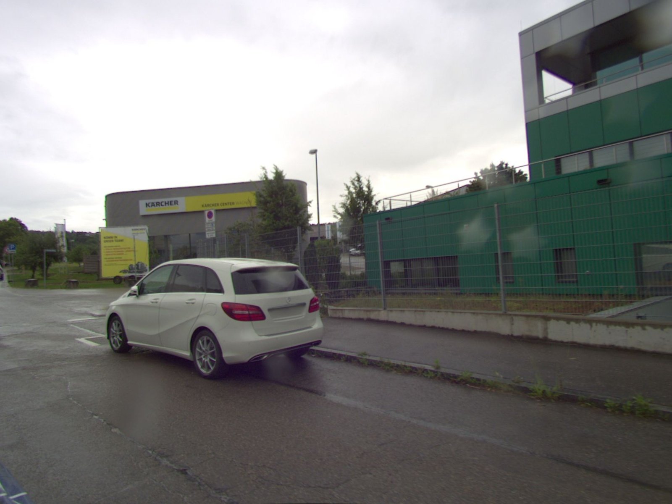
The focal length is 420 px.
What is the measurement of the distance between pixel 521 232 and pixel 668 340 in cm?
903

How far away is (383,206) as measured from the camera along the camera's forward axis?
2028cm

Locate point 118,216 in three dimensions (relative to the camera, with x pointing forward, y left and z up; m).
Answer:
(41.68, 22.17, 3.51)

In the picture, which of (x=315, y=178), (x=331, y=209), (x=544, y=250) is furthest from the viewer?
(x=315, y=178)

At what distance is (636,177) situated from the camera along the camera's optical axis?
11953 millimetres

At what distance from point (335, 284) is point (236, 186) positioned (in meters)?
33.8

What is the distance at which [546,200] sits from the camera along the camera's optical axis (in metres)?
13.8

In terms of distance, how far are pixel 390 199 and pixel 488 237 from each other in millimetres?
5661

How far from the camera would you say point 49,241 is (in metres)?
36.2

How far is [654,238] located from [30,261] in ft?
138

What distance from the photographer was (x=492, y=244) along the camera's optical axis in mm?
15293

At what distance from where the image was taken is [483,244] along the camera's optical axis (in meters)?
15.5

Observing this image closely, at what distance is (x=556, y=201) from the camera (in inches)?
534

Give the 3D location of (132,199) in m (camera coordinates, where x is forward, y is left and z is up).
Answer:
(41.65, 20.73, 5.17)

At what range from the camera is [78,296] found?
77.6 ft

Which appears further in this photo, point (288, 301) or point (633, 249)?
point (633, 249)

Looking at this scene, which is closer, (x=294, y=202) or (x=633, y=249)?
(x=633, y=249)

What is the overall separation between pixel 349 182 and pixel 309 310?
19.3 meters

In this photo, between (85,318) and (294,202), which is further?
(294,202)

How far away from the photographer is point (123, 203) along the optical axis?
41714 mm

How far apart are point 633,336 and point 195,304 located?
6048mm

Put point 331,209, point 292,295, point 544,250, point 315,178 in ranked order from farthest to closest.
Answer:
1. point 315,178
2. point 331,209
3. point 544,250
4. point 292,295

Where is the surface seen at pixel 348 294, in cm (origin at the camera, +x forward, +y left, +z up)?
(951, -28, -93)
